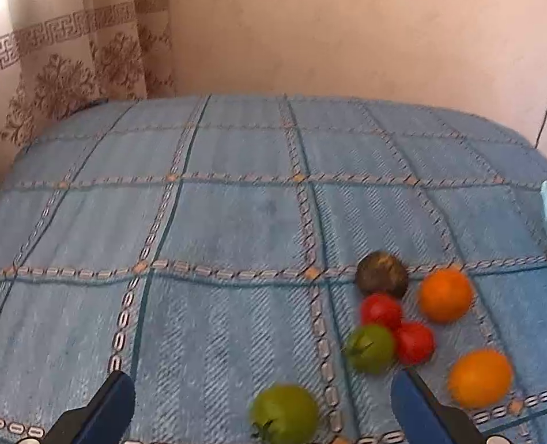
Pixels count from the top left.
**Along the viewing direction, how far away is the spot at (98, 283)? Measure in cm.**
23.4 cm.

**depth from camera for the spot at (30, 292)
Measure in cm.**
22.1 cm.

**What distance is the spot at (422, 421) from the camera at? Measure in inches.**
3.1 in.

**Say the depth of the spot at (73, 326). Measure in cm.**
20.3 cm.

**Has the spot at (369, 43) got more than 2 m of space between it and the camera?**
No.

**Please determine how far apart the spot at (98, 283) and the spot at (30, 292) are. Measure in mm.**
60 mm.

